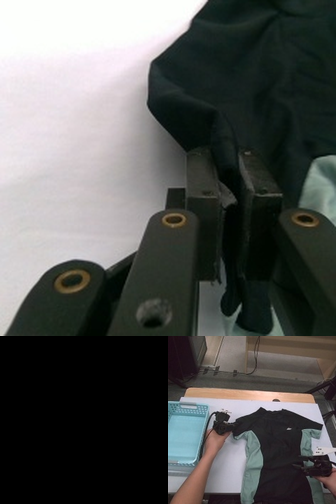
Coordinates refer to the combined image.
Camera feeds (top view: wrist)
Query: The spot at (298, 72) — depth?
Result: 18.9 cm
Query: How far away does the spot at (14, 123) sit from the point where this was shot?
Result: 15.3 cm
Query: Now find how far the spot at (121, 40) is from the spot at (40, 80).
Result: 5.4 cm
